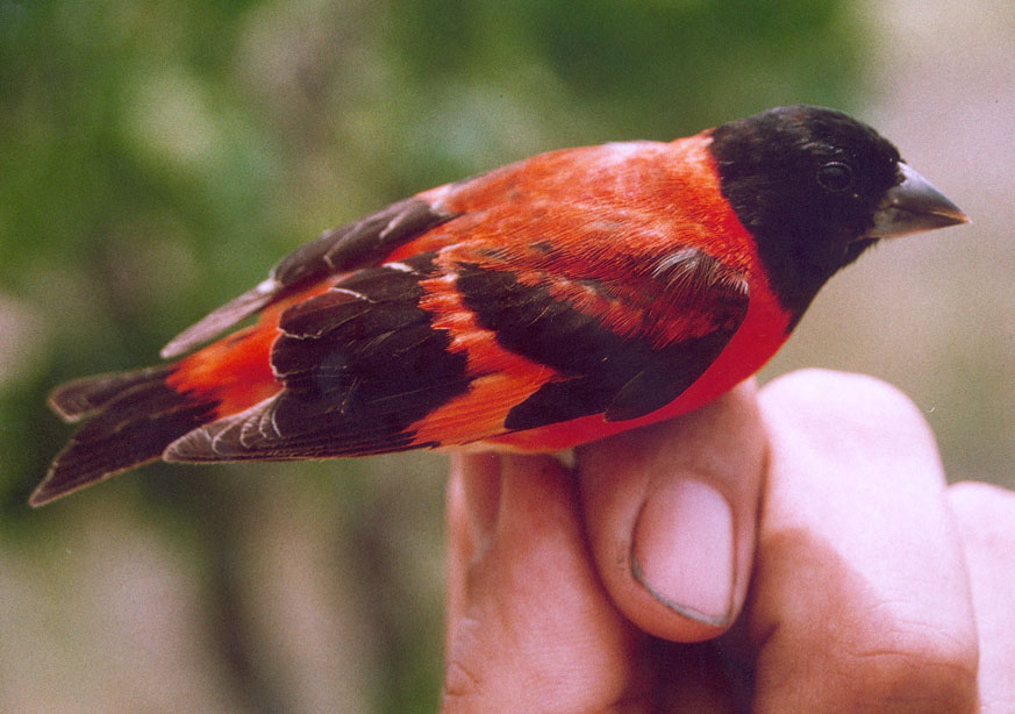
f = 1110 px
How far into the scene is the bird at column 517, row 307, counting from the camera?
10.8 cm
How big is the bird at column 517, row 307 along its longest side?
9.6 cm
